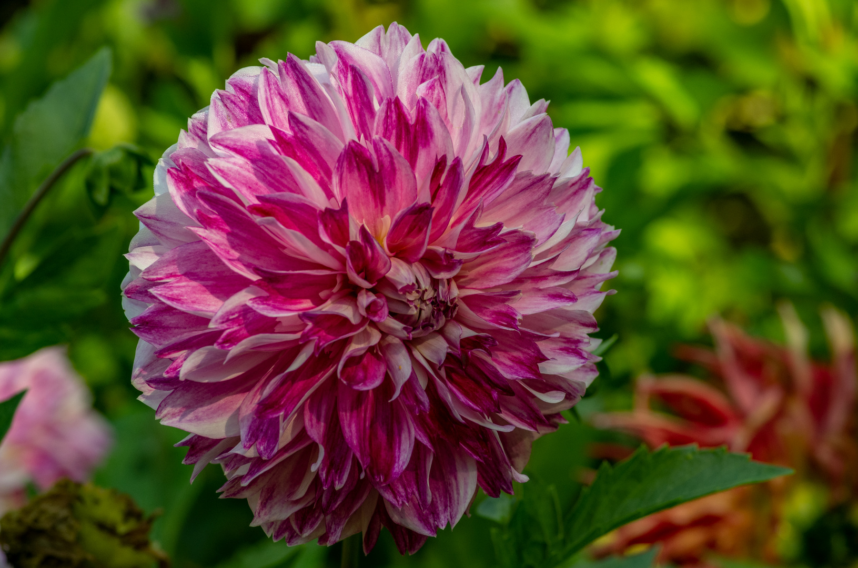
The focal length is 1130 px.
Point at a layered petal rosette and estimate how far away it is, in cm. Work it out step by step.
Pixel: (369, 286)
Edge pixels: (292, 543), (442, 41)
Size in the image = sqrt((442 - 292)^2 + (543 - 41)^2) = 524 px
True size ≈ 13.8 cm
Depth = focal length * true size / size in the image = 1130 * 13.8 / 524 = 29.8 cm
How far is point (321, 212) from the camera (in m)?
0.289
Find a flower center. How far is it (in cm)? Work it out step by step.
Pixel: (421, 301)
Edge pixels: (379, 291), (455, 305)
Size in the image = sqrt((455 - 379)^2 + (305 - 291)^2) = 77 px
True size ≈ 2.1 cm
Depth = focal length * true size / size in the image = 1130 * 2.1 / 77 = 30.8 cm
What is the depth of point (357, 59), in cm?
30.3
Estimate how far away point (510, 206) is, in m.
0.301
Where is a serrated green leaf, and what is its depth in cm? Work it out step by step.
Pixel: (657, 487)
Edge pixels: (566, 516), (791, 470)
Size in the image = sqrt((791 - 566)^2 + (516 - 470)^2) = 230 px
True size ≈ 6.8 cm
Depth = focal length * true size / size in the image = 1130 * 6.8 / 230 = 33.4 cm
